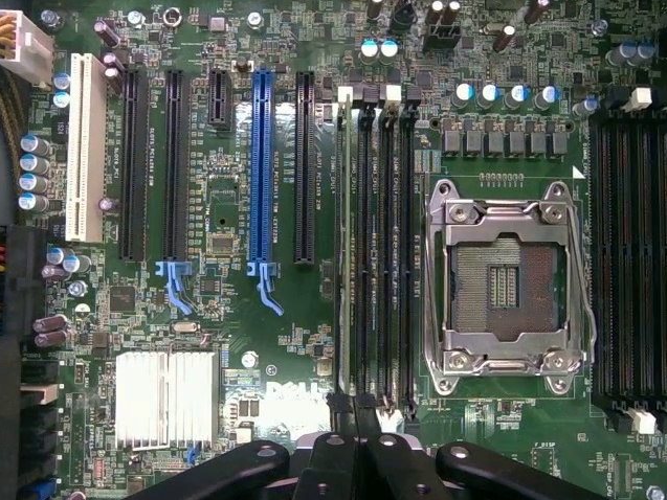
sensor-to-ram at column 342, row 239 distance (centimeters): 19.6
spatial distance the ram at column 342, row 239 to the point at column 628, row 211 (centimeters): 14.1
the empty CPU socket at column 508, row 275 depth estimate (centimeters): 19.7
the point at column 637, row 72 camera distance (centimeters): 20.6
camera-to-point at column 628, row 211 distance (centimeters): 20.0
lens-to-point at column 418, row 97 distance (centimeters): 18.4
3D dist the empty CPU socket at column 508, row 275 to the point at column 31, row 180 (centimeters): 23.0
3D distance between the point at column 555, row 232 and the point at column 378, row 233 (centimeters): 8.4
